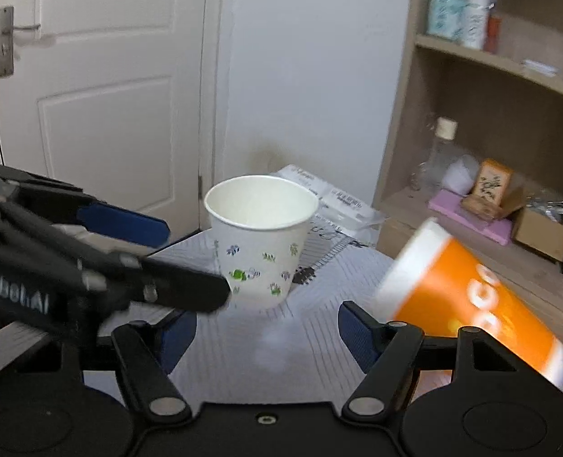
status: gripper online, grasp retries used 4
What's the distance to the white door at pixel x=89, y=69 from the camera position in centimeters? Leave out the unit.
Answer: 80.5
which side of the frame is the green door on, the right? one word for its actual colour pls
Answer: White
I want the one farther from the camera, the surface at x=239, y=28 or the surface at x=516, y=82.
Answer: surface at x=239, y=28
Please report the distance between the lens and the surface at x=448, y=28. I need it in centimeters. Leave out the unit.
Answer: 40.8
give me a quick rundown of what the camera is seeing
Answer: A black gripper reaches in from the left and bottom over a grey surface, near a white upright object with a wide round top. An orange object with a white end lies tilted on the right. Behind are a white door, a pale panel and wooden shelves with small items on them.
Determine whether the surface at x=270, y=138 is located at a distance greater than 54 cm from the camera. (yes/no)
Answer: Yes.
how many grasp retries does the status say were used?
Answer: 4 retries
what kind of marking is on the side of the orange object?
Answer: blurry white lettering or symbols
